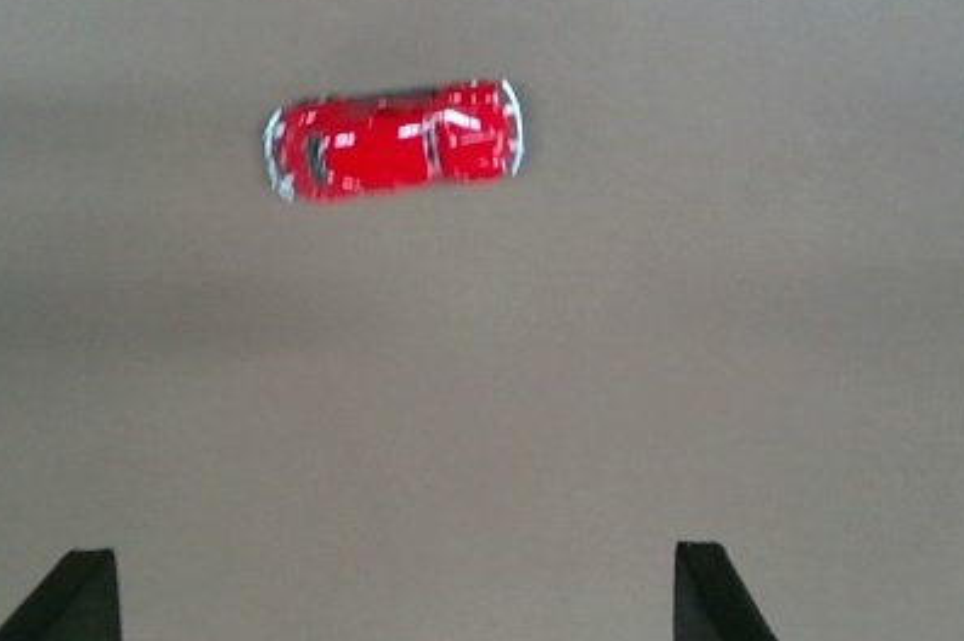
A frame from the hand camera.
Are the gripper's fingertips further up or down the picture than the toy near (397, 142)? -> down
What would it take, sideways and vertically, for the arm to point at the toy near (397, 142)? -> left 1 inch and up 3 inches
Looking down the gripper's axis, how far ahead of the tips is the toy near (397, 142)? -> 10 inches
